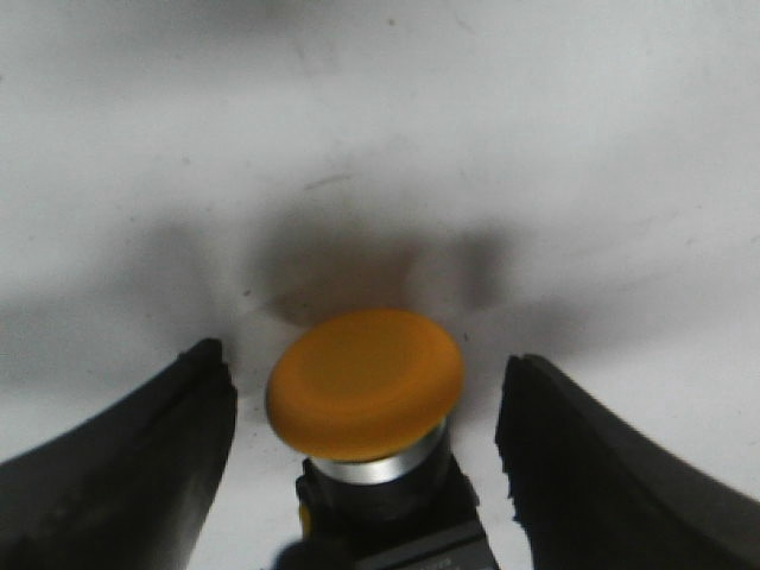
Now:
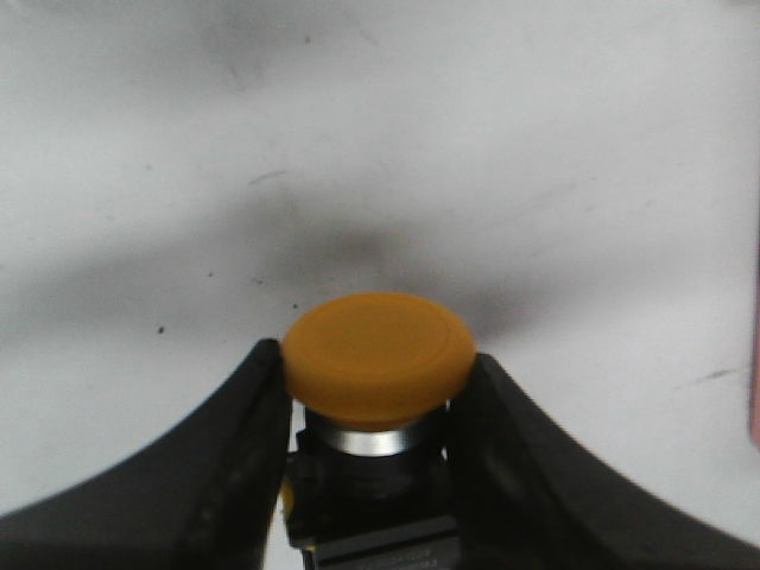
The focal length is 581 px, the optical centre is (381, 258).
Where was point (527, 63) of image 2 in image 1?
[647, 66]
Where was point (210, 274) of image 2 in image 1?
[249, 291]
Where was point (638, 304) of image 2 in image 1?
[726, 350]
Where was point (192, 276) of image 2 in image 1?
[228, 292]
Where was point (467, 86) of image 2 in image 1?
[573, 88]
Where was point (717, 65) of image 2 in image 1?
out of view
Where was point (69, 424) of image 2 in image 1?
hidden
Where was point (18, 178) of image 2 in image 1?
[27, 165]
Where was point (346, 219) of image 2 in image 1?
[413, 236]
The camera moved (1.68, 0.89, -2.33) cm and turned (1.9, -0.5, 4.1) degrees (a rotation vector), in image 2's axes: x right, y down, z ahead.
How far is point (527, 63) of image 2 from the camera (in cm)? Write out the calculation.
Match in image 1: (647, 66)
Lens distortion: small
Without the rotation = (647, 66) rotated by (-1.9, 0.5, -4.1) degrees = (637, 68)
Parallax in x = 637 - 527 = 110 px
Pixels from centre = 637 - 381 = 256 px
Depth = (focal length * move right - pixels from centre * move ahead) / parallax = (581 * 1.68 - 256 * (-2.33)) / 110 = (976.08 - (-596.48)) / 110 = 1572.56 / 110 = 14.3 cm
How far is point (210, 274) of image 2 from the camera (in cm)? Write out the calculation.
Match in image 1: (249, 291)
Lens distortion: small
Without the rotation = (249, 291) rotated by (-1.9, 0.5, -4.1) degrees = (257, 319)
Parallax in x = 257 - 210 = 47 px
Pixels from centre = 257 - 381 = -124 px
Depth = (focal length * move right - pixels from centre * move ahead) / parallax = (581 * 1.68 - (-124) * (-2.33)) / 47 = (976.08 - 288.92) / 47 = 687.16 / 47 = 14.6 cm
